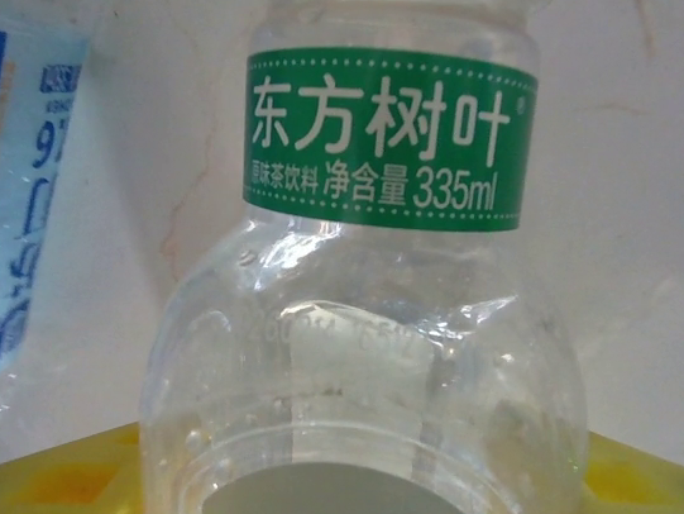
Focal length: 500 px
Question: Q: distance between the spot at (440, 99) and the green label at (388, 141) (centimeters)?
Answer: 1.0 cm

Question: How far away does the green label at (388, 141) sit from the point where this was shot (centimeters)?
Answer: 7.5 cm

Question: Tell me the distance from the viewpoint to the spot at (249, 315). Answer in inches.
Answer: 3.7 in

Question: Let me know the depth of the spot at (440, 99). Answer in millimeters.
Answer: 74 mm

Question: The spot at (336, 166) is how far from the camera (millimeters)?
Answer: 77 mm

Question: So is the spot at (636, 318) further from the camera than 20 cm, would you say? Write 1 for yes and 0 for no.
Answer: 0

